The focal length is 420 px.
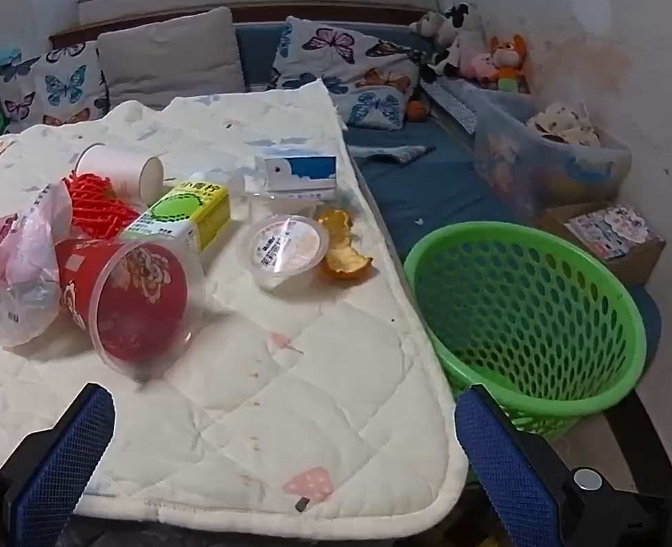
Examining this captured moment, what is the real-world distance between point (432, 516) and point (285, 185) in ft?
0.92

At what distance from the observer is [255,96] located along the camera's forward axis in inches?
27.18

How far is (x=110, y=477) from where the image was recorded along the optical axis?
0.19m

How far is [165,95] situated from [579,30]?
151.9 cm

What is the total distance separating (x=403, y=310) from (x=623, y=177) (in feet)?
3.13

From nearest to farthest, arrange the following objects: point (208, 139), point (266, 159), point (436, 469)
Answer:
point (436, 469), point (266, 159), point (208, 139)

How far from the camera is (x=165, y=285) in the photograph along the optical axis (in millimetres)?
281

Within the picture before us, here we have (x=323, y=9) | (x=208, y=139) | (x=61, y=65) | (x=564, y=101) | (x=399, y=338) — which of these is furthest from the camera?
(x=323, y=9)

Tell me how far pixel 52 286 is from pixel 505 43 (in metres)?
1.59

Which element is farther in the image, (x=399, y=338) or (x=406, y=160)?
(x=406, y=160)

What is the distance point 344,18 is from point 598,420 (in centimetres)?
197.1

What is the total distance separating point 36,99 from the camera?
1.36 metres

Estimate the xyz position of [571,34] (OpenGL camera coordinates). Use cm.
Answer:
(74.2, 70.9, -99.2)

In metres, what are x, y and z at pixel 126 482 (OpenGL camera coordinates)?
(-0.110, -0.115, -0.189)

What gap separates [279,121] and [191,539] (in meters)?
0.57

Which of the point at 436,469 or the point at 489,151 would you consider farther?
the point at 489,151

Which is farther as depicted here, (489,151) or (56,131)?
(489,151)

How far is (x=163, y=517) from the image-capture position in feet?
0.59

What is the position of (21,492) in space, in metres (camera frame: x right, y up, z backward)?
(-0.057, -0.042, -0.055)

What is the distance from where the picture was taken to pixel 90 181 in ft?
1.11

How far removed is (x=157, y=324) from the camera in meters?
0.28

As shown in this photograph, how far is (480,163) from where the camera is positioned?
3.869ft

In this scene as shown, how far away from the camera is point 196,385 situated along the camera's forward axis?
249 mm
